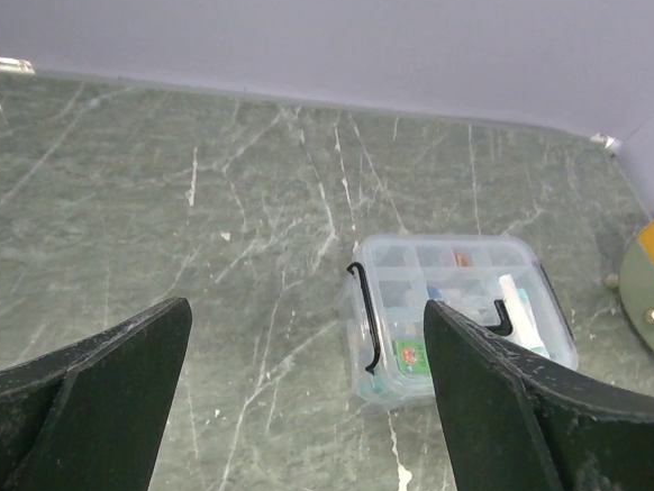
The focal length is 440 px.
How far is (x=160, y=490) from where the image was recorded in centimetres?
40.6

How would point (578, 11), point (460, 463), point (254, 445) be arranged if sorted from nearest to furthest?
point (460, 463) < point (254, 445) < point (578, 11)

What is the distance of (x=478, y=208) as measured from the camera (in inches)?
28.41

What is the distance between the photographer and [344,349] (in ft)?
1.738

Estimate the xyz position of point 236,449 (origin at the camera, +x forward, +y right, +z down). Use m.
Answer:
(0.441, -0.092, 0.209)

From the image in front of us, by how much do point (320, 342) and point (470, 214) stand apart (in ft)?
1.127

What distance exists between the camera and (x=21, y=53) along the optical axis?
2.112 ft

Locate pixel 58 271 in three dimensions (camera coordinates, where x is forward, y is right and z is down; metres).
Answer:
(0.494, -0.305, 0.029)

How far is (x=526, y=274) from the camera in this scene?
49.5 cm

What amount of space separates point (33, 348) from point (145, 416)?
0.420 m

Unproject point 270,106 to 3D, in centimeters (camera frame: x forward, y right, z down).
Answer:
(72.7, -9.3, -22.9)

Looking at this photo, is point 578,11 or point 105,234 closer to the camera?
point 105,234

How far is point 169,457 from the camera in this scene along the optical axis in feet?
1.385

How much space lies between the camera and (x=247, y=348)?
19.71 inches

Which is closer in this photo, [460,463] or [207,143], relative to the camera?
[460,463]

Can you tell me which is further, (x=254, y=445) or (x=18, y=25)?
(x=18, y=25)

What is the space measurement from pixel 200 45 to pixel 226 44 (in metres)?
0.039

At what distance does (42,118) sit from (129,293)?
0.303m

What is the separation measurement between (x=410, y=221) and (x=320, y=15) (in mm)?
332

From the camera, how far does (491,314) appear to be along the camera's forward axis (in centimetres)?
45.0

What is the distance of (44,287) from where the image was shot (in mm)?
480

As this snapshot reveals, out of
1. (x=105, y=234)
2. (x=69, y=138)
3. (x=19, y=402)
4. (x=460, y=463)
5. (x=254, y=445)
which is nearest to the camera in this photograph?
(x=19, y=402)

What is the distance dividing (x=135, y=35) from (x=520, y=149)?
689 millimetres
